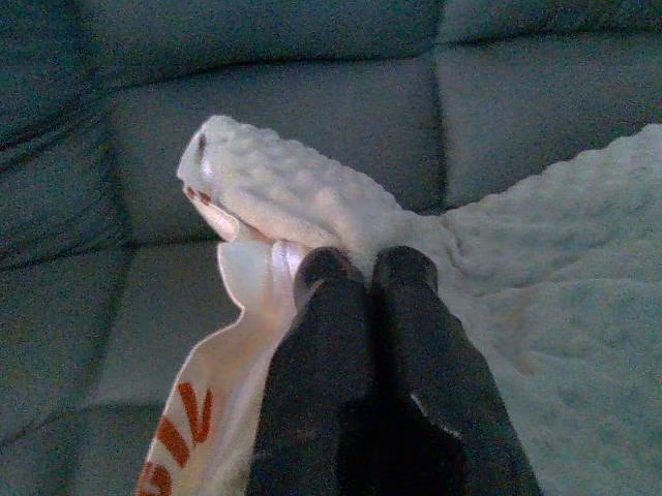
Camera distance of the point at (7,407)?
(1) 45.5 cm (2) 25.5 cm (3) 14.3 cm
1
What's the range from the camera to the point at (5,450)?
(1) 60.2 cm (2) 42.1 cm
2
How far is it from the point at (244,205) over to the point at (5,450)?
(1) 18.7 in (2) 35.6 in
1
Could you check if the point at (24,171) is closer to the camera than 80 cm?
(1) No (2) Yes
2
